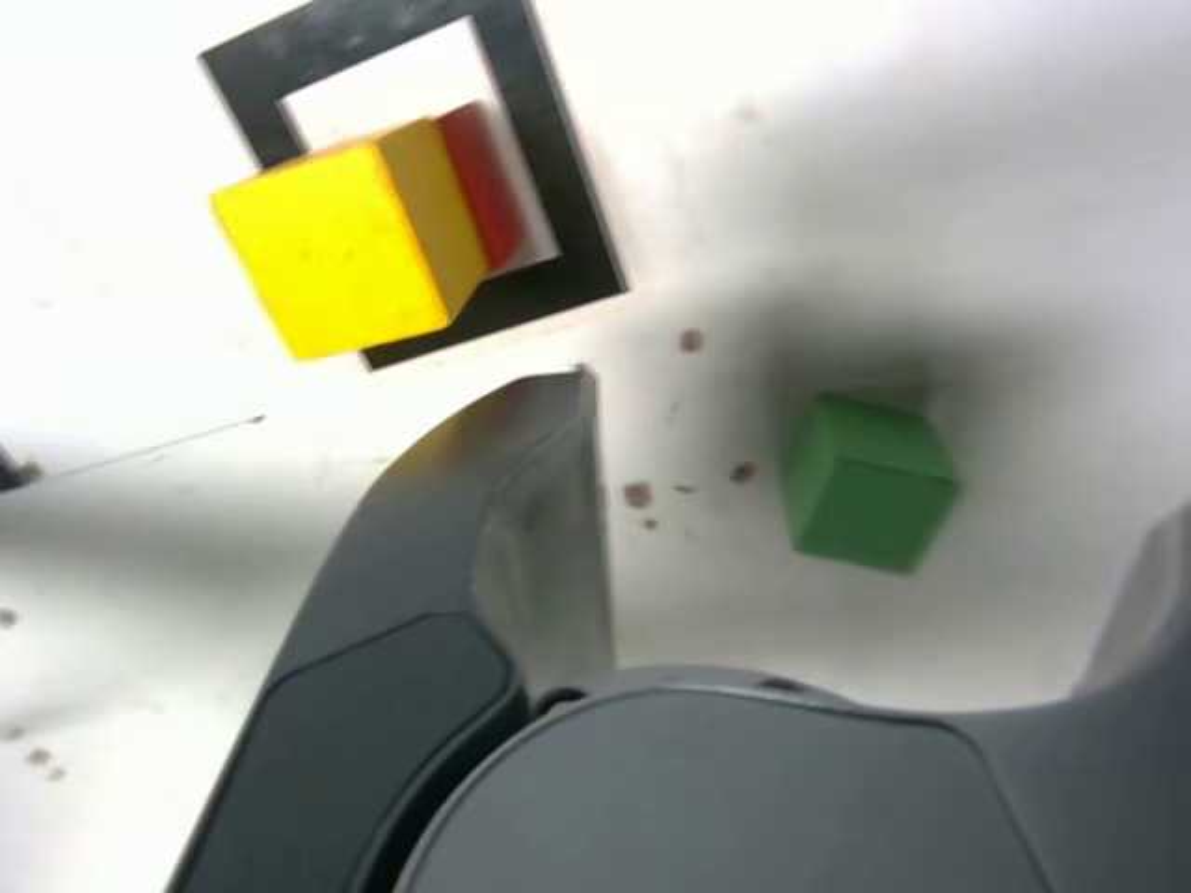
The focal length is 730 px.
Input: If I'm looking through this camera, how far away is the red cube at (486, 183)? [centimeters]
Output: approx. 20.1 cm
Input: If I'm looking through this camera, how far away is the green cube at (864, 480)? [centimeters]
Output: approx. 21.9 cm
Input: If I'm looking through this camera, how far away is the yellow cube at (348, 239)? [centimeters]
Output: approx. 15.0 cm
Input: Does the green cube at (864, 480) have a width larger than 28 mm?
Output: yes
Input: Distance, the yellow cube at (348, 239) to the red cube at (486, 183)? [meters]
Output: approx. 0.064 m
